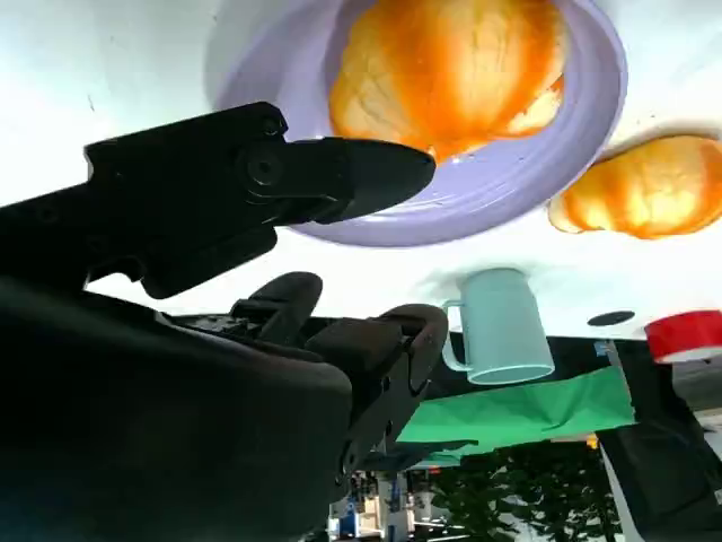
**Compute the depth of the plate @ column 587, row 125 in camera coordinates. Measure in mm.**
about 227 millimetres

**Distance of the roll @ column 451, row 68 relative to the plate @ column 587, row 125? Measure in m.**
about 0.108 metres

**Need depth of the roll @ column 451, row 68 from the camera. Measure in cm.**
about 15.9 centimetres

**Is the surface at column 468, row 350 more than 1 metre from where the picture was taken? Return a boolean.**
false

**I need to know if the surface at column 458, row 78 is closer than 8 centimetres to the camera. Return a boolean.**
false

